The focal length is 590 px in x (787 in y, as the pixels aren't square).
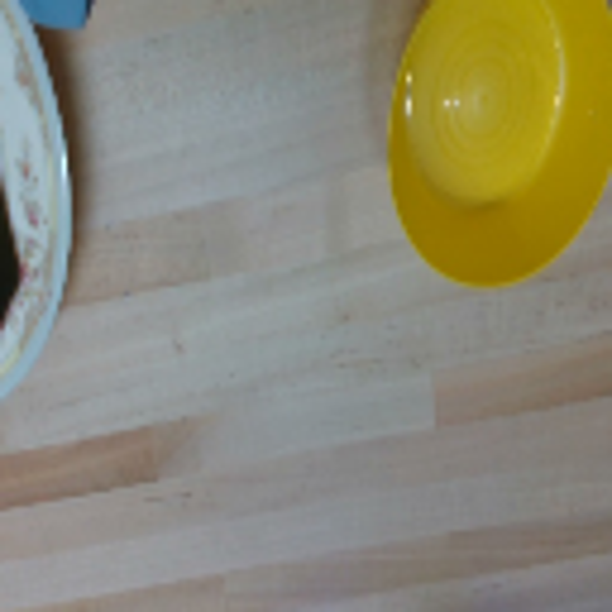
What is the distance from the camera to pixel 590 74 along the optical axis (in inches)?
12.73

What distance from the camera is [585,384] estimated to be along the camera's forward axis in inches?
15.48

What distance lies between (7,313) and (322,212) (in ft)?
0.661

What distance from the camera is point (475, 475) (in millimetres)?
415

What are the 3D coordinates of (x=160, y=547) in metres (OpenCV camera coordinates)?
(-0.105, 0.131, 0.427)

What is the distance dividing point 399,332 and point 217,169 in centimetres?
13.7

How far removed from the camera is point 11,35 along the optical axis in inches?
12.47

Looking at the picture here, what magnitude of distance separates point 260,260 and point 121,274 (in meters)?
0.086

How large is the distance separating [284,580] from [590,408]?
9.16 inches

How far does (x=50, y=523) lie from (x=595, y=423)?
380 millimetres

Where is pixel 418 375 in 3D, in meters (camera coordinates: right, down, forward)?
(0.074, 0.035, 0.389)

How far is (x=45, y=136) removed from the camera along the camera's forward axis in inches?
13.15

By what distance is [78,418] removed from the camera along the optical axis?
397 mm

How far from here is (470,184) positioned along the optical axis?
0.345 meters

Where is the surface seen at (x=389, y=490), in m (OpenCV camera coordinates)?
(0.058, 0.098, 0.417)

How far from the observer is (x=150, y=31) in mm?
326

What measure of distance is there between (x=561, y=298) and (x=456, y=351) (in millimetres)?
69

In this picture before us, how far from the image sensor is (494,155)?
34.3 centimetres
